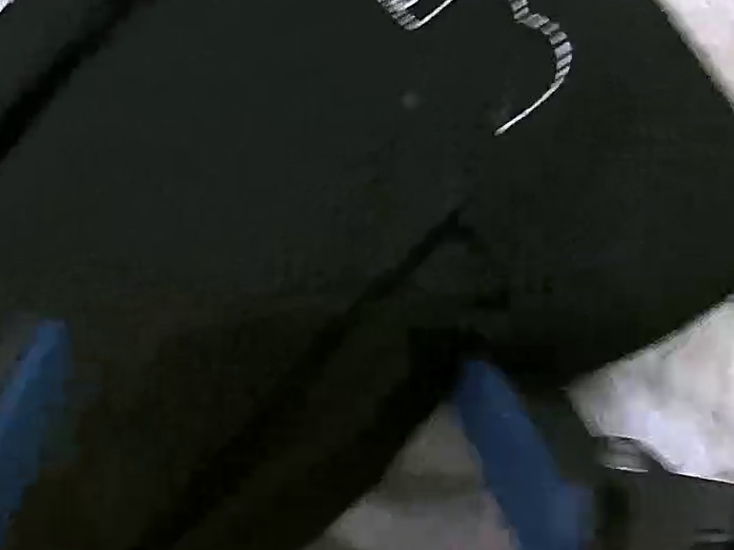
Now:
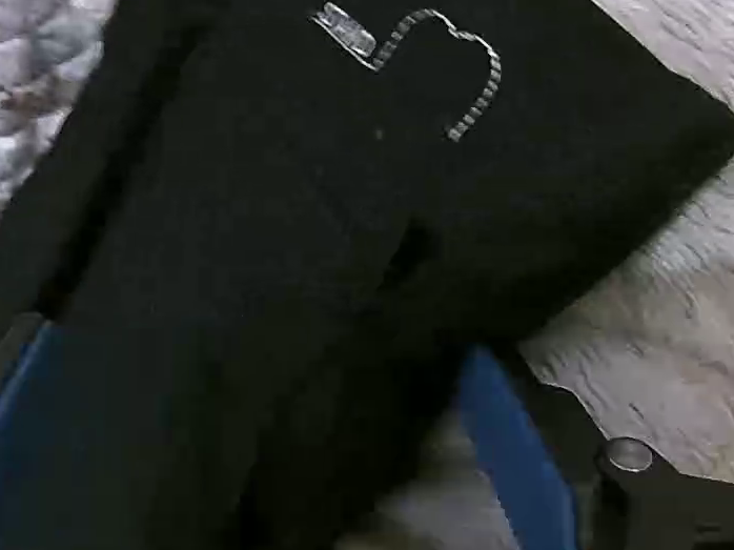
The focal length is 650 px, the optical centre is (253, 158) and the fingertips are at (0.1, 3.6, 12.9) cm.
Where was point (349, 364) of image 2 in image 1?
[349, 349]
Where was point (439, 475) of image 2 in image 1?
[410, 496]
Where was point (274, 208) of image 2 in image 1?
[277, 140]
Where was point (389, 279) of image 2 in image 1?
[407, 264]
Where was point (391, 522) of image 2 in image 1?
[338, 540]
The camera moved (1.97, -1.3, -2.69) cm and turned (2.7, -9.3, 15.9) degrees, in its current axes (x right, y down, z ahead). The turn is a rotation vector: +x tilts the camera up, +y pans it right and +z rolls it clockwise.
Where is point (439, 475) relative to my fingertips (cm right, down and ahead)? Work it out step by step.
In image 1: (410, 496)
Lens distortion: significant, but it mostly cancels in the depth
Without the rotation = (410, 496) rotated by (-2.7, 9.3, -15.9) degrees = (634, 483)
Parallax in x = 634 - 439 = 195 px
Pixels from centre = 634 - 253 = 381 px
Depth = (focal length × move right - pixels from centre × move ahead) / parallax = (650 × 1.97 - 381 × (-2.69)) / 195 = (1280.5 - (-1024.89)) / 195 = 2305.39 / 195 = 11.8 cm
Right of the camera ≈ 3.8 cm
Down from the camera ≈ 6.5 cm
Offset = (right, down, depth) - fingertips = (3.8, 6.5, 11.8) - (0.1, 3.6, 12.9) = (3.7, 2.9, -1.1) cm
Between the fingers? no
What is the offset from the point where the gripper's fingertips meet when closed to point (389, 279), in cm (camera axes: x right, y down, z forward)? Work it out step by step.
In image 1: (407, 264)
Lens distortion: small
Without the rotation = (407, 264) rotated by (-2.7, 9.3, -15.9) degrees = (554, 238)
Parallax in x = 554 - 389 = 165 px
Pixels from centre = 554 - 253 = 301 px
Depth = (focal length × move right - pixels from centre × move ahead) / parallax = (650 × 1.97 - 301 × (-2.69)) / 165 = (1280.5 - (-809.69)) / 165 = 2090.19 / 165 = 12.7 cm
Right of the camera = (x - centre x) × depth / focal length = (389 - 253) × 12.7 / 650 = 2.7 cm
Down from the camera = (y - centre y) × depth / focal length = (279 - 158) × 12.7 / 650 = 2.4 cm
Offset = (right, down, depth) - fingertips = (2.7, 2.4, 12.7) - (0.1, 3.6, 12.9) = (2.6, -1.2, -0.2) cm
Between the fingers? maybe
